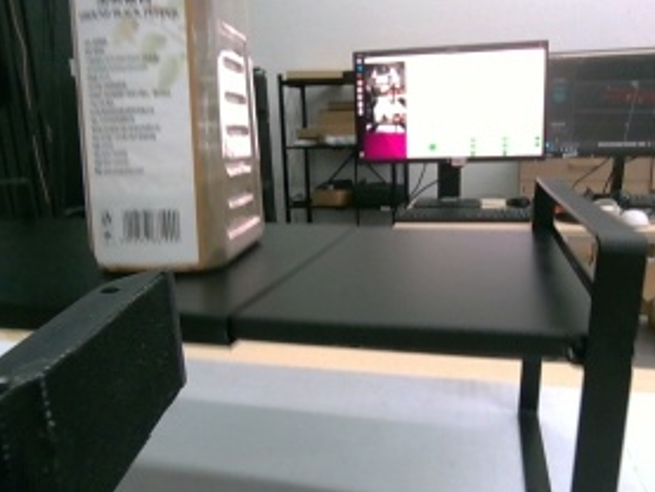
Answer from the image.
<question>What depth does the camera see the shelf at column 414, row 285 at, in centimetres? A rough figure will do. Format: JSON</question>
<answer>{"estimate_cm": 23}</answer>
<question>What's the depth of the jar in this frame, in centimetres? A rough figure will do. Format: JSON</question>
<answer>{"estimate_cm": 25}</answer>
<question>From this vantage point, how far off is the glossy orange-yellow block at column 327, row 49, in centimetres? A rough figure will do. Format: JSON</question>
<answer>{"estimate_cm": null}</answer>
